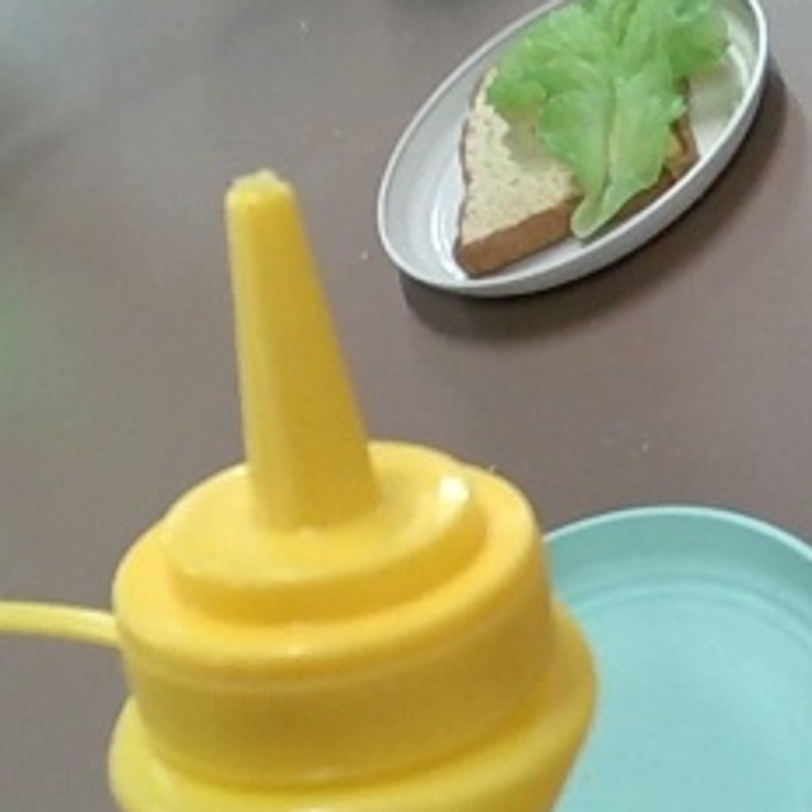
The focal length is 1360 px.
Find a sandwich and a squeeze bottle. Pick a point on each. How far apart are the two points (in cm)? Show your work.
Sandwich: at (572, 131), depth ≈ 58.1 cm
Squeeze bottle: at (355, 715), depth ≈ 10.5 cm
Gap across the image ≈ 17.7 cm
Depth gap = 58.1 - 10.5 = 47.6 cm
Total distance = √(gap across the image² + depth gap²) = √(17.7² + 47.6²) = 50.8 cm
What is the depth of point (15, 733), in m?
0.604
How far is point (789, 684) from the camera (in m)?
0.405
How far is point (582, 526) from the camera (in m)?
0.461
